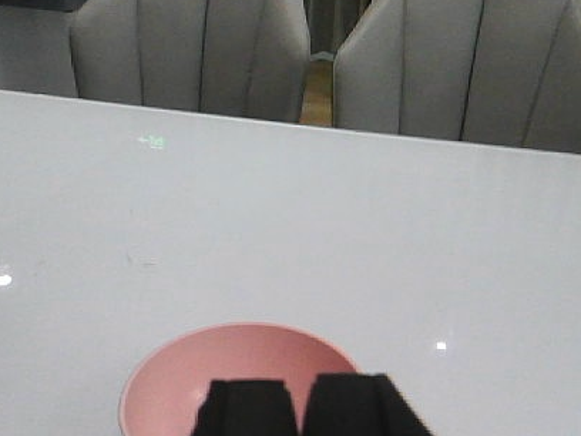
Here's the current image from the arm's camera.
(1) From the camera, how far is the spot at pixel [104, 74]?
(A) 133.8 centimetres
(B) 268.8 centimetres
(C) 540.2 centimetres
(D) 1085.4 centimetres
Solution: A
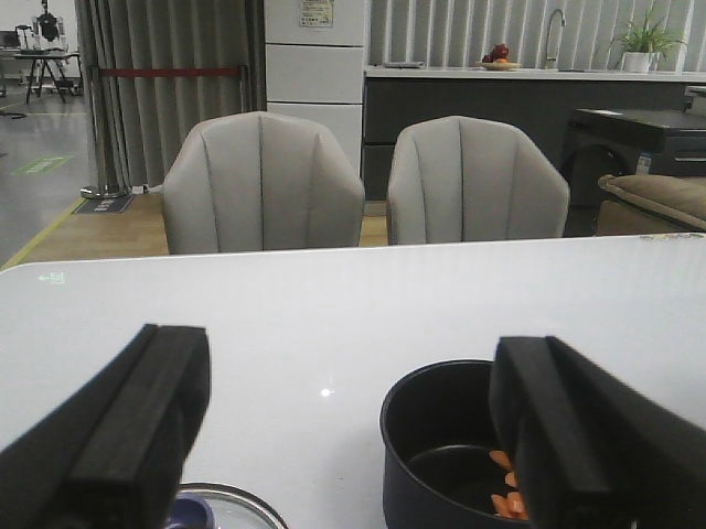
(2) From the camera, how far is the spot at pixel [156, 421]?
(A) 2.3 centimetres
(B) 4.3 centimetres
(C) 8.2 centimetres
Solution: C
